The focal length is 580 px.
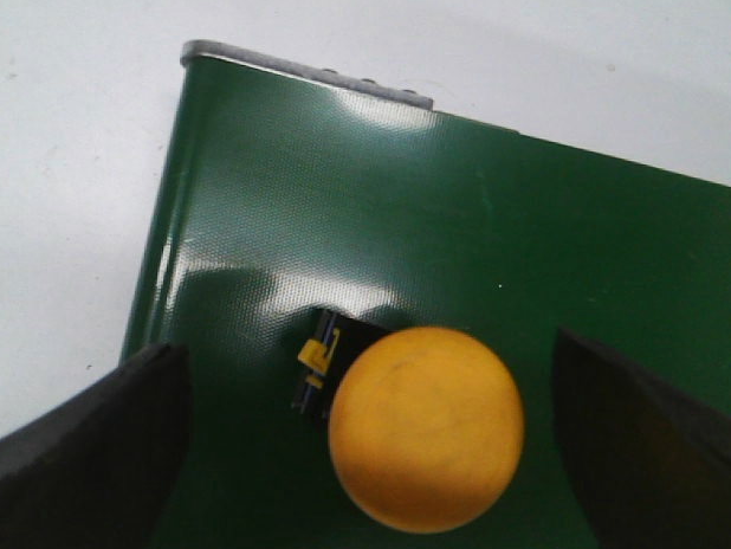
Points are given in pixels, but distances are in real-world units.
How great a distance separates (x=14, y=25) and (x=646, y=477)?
0.26m

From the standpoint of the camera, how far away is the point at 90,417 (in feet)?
0.26

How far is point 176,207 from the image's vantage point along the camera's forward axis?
17.5cm

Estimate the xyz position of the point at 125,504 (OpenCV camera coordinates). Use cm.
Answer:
(-3.5, 3.4, 8.8)

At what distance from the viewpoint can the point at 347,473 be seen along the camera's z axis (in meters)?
0.12

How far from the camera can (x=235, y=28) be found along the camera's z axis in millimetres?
246

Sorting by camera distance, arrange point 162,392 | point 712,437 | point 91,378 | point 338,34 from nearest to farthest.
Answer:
1. point 712,437
2. point 162,392
3. point 91,378
4. point 338,34

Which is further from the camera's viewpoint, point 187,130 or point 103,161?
point 103,161

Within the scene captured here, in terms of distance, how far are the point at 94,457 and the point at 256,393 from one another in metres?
0.10

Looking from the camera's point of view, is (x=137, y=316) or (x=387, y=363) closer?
(x=387, y=363)

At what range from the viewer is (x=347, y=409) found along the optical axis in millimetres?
122

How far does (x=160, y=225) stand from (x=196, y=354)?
4.0 centimetres

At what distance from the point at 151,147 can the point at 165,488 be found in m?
0.17

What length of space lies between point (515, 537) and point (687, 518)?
0.418ft

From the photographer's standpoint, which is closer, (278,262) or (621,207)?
(278,262)

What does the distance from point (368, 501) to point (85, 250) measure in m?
0.17

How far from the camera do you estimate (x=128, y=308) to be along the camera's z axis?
0.23m

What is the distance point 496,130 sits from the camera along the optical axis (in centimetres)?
19.6

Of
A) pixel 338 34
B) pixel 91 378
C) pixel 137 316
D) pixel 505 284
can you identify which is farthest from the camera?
pixel 338 34

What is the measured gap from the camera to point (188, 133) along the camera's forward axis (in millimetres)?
176

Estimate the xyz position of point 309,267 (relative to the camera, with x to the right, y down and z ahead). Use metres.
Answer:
(-0.018, -0.002, 0.182)

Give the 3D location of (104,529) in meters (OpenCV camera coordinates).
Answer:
(-0.036, 0.035, 0.082)

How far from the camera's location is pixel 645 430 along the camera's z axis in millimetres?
86
